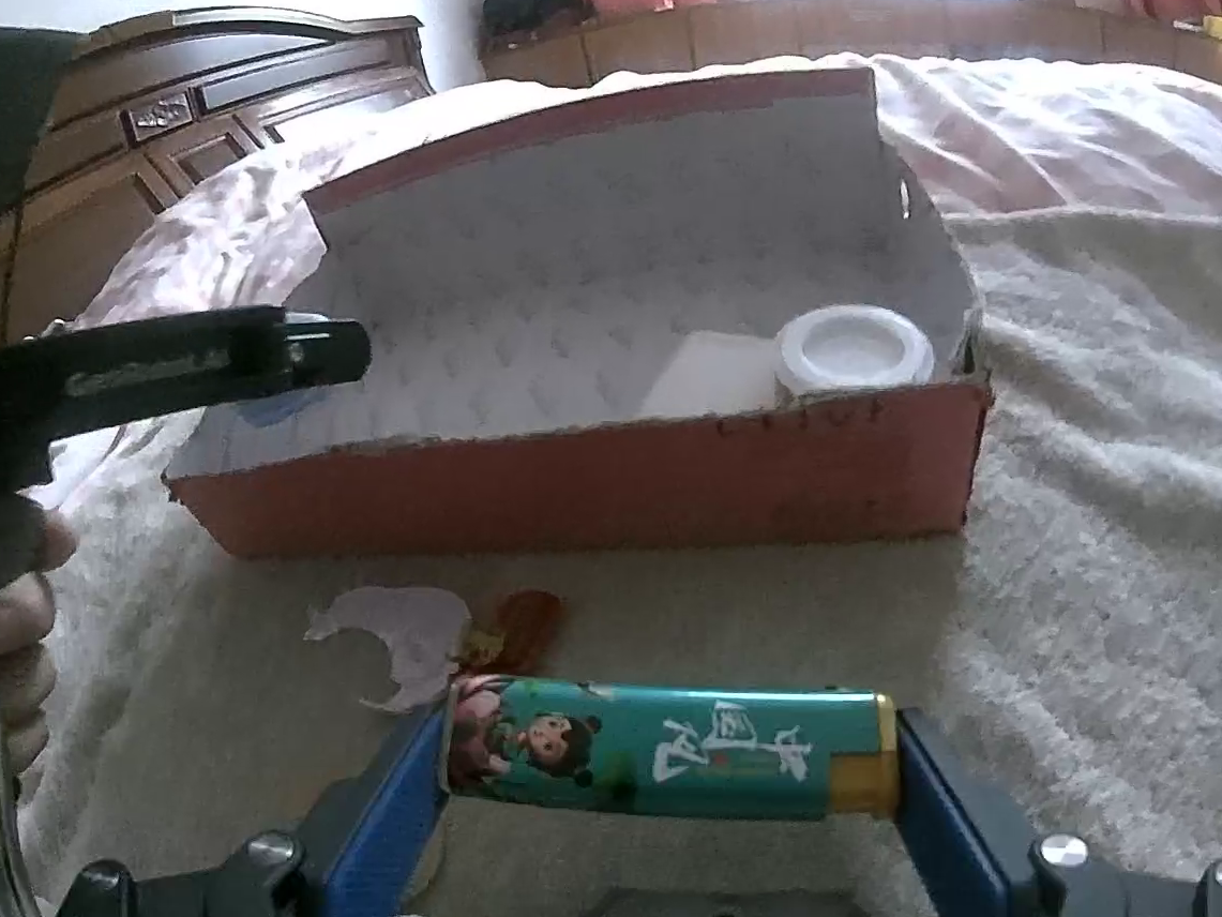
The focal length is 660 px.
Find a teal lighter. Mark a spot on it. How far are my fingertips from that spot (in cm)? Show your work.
Where the fingertips would meet: at (666, 721), depth ≈ 12.9 cm
Teal lighter: at (691, 753), depth ≈ 10.3 cm
Ahead = object depth - fingertip depth = 10.3 - 12.9 = -2.6 cm
Right of the fingertips ≈ 0.4 cm
Down from the fingertips ≈ -0.2 cm
Distance = √(ahead² + right² + down²) = √((-2.6)² + 0.4² + (-0.2)²) = 2.6 cm
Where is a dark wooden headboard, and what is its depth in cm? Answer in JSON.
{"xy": [257, 76], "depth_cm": 99.1}
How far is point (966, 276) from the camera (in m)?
0.155
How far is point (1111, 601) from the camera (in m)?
0.143
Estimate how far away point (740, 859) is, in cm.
12.8
